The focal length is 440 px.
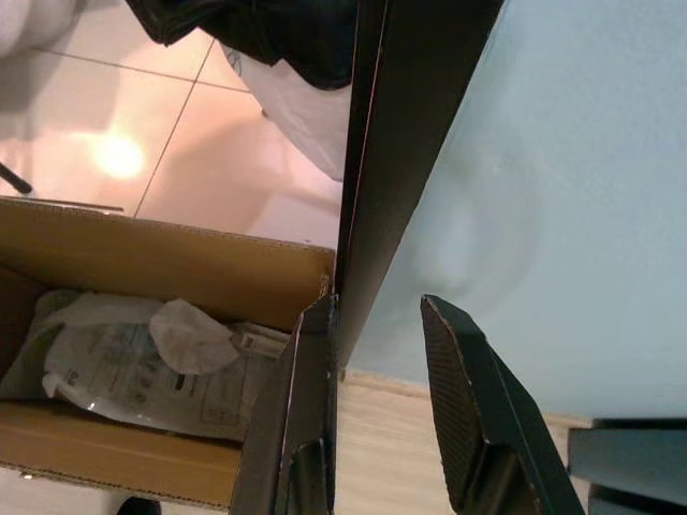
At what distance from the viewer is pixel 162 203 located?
33.94 inches

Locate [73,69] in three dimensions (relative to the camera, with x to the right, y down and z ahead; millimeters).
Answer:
(-607, -408, 969)

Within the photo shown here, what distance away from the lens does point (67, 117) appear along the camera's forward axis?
0.925 metres

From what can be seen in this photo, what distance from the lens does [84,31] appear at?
3.320ft

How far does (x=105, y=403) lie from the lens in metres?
0.535

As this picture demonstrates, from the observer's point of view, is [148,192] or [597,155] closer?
[597,155]

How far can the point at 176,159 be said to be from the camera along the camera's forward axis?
0.895m

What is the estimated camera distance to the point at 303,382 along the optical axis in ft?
0.241

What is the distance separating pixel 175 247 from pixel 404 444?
50.4cm

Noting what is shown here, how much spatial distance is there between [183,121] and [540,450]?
3.241 feet

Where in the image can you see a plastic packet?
[119, 364]

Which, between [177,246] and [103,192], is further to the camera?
[103,192]

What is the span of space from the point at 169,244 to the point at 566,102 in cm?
35.2

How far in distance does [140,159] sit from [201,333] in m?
0.475

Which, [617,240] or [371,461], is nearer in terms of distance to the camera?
[617,240]

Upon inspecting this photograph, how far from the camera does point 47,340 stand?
0.591 metres

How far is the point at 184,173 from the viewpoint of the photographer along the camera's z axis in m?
0.885

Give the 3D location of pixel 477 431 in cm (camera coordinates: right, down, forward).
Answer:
(2.1, 2.8, 6.9)
